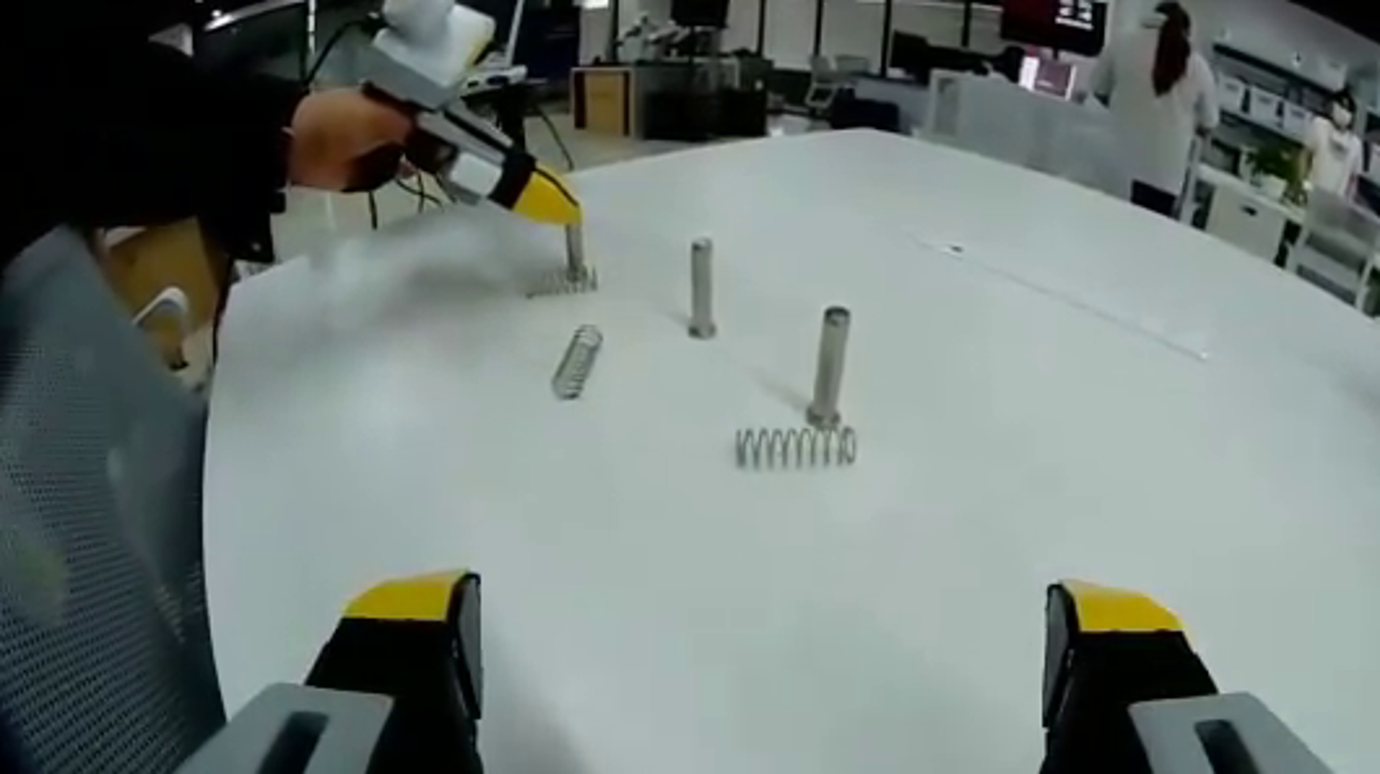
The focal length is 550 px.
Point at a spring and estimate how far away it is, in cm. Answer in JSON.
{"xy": [796, 448], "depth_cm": 24.3}
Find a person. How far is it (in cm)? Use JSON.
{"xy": [1168, 79], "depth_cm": 150.4}
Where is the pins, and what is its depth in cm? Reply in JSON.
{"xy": [705, 289], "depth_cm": 31.5}
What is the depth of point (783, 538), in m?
0.200
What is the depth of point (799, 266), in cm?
42.8
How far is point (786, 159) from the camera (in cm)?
78.9
